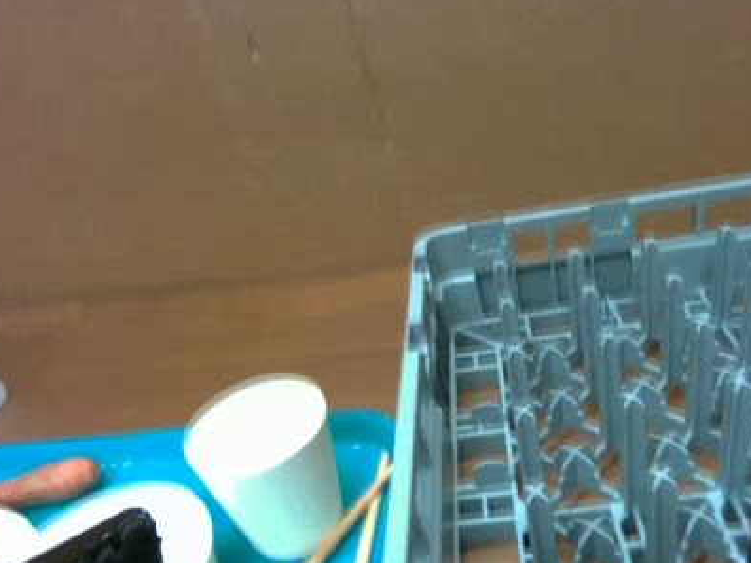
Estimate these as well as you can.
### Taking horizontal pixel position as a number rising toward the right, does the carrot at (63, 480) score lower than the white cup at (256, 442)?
Yes.

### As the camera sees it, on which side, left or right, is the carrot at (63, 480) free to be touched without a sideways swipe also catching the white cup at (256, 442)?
Left.

